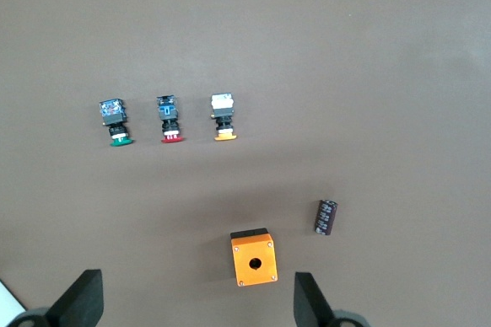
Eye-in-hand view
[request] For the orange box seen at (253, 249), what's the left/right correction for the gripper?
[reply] Right by 6.7 centimetres
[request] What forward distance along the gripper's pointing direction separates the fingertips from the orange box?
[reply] Roughly 39.1 centimetres
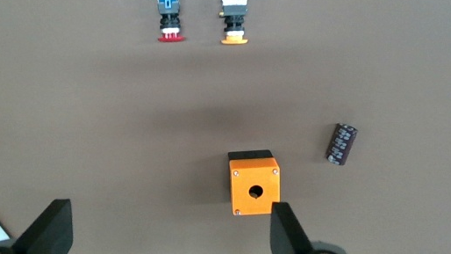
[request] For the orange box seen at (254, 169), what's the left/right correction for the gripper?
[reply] Right by 9.9 centimetres
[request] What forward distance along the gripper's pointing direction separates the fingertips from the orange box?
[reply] Roughly 33.0 centimetres
